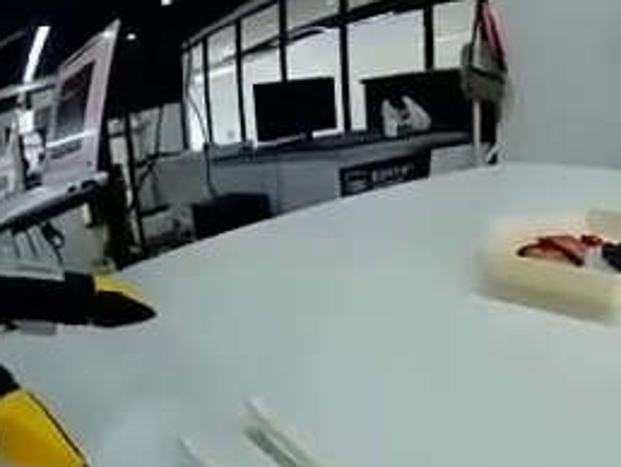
From the viewpoint of this photo, the spot at (410, 136) is 8.3 feet away.
The spot at (282, 316) has a depth from the camera of 1.4 feet.
The spot at (297, 172) lies at roughly 8.3 feet from the camera.
From the lens, the spot at (229, 415) is about 0.9 feet away.
As the crow flies, the spot at (398, 160) to the spot at (229, 415) is 7.5 feet.
